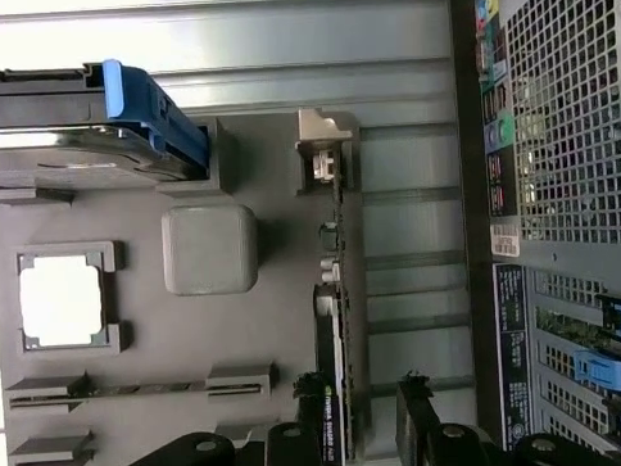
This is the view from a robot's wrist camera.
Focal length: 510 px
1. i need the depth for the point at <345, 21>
~30.4 cm
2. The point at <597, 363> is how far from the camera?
~17.8 cm
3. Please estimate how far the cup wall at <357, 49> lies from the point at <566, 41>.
I don't see any cup wall in this image.
